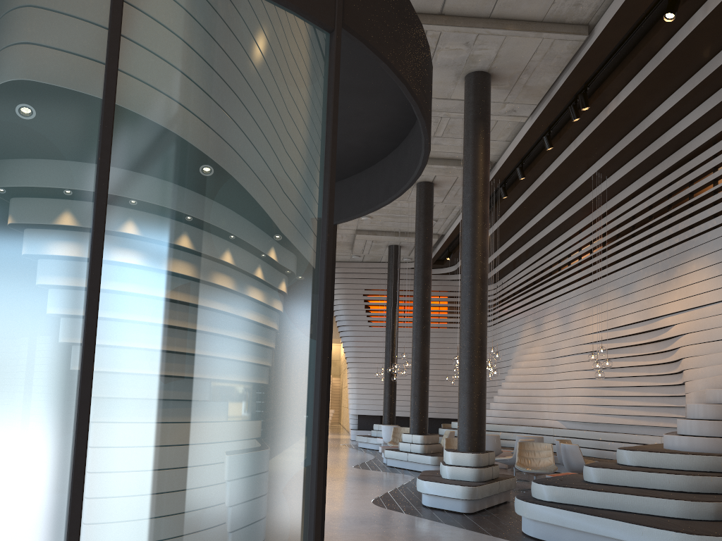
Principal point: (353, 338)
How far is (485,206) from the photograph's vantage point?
337 inches

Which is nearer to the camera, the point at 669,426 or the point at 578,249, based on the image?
the point at 669,426

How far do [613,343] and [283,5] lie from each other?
37.3 feet

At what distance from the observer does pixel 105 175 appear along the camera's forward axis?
1410mm

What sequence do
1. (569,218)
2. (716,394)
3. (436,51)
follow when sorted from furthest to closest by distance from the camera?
(569,218) → (436,51) → (716,394)

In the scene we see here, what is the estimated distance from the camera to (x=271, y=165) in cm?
167

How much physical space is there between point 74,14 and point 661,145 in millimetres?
10022

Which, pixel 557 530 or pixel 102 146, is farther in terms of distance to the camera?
pixel 557 530

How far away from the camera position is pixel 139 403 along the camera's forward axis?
56.3 inches

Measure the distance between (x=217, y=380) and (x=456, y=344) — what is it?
775 inches

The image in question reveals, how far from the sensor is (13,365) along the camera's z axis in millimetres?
1329

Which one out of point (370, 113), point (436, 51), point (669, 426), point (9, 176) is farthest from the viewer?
point (669, 426)

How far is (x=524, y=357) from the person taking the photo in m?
16.0

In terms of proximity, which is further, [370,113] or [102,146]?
[370,113]

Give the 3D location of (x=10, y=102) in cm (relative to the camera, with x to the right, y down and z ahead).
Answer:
(-76, -52, 137)

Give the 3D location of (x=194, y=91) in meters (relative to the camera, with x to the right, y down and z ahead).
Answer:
(-0.40, -0.62, 1.55)

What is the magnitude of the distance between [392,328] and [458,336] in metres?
3.60

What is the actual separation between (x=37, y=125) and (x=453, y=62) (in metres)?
8.16

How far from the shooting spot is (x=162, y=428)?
1452 mm

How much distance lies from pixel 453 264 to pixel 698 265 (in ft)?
38.0

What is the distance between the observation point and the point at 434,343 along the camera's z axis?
2099cm

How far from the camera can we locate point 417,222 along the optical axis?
13099 millimetres

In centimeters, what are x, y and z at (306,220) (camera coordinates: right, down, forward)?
(-13, -33, 174)
